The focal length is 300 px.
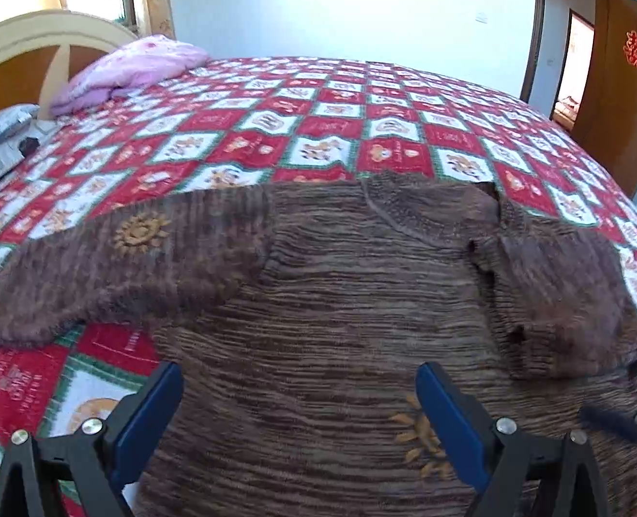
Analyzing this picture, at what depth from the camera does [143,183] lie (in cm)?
28.0

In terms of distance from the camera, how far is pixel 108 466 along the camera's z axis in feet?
0.153

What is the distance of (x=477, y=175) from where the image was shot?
311 mm

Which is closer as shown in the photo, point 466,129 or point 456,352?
point 456,352

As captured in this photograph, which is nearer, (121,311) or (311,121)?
(121,311)

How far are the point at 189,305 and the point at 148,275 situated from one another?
0.045 meters

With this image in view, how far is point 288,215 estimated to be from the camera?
0.234 meters

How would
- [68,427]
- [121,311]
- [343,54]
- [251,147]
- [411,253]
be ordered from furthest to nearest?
[343,54] → [251,147] → [411,253] → [121,311] → [68,427]

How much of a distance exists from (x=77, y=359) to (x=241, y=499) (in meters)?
0.133

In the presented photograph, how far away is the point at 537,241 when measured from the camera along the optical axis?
224 millimetres

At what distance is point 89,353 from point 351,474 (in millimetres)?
169

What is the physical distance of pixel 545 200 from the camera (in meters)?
0.297

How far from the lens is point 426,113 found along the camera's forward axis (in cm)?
46.2

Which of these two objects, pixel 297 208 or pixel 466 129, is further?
pixel 466 129

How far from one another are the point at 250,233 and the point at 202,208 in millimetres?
58

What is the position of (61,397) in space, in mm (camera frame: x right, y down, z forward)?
(-156, 82, 114)

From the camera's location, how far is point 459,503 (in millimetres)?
92

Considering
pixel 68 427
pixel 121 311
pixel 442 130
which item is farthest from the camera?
pixel 442 130

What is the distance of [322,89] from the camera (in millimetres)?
550

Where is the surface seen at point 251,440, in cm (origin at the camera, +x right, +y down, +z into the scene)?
(-3.1, 8.6, 11.9)

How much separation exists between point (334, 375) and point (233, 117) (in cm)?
42.0

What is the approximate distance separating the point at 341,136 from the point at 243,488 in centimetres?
38.6

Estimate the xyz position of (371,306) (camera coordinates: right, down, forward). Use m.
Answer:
(0.032, 0.029, 0.175)
